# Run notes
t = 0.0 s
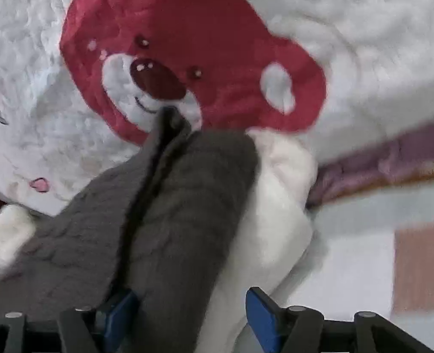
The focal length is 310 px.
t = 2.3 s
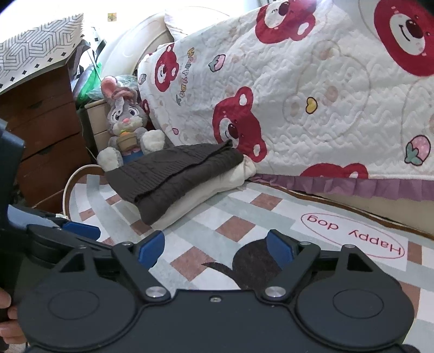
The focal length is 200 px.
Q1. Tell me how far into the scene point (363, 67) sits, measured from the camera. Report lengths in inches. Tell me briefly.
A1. 11.3 in or so.

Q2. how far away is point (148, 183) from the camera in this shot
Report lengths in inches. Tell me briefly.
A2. Around 18.8 in.

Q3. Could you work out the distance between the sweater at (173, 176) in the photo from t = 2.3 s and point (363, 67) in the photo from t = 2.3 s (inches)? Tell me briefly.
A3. Estimated: 20.6 in.

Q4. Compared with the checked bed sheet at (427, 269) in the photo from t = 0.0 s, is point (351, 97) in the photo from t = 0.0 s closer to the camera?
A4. No.

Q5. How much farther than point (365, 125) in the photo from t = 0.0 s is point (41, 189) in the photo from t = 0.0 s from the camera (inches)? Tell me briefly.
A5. That's about 10.2 in.

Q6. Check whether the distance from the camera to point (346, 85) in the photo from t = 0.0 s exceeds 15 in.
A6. No.

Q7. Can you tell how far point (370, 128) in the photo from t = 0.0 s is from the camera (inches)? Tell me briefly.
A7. Roughly 9.2 in from the viewpoint.

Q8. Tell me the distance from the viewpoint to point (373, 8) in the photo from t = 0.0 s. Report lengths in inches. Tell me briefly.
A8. The camera is 6.9 in from point (373, 8) in the photo from t = 0.0 s.

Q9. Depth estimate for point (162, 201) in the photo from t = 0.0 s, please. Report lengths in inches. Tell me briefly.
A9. Maybe 7.1 in.

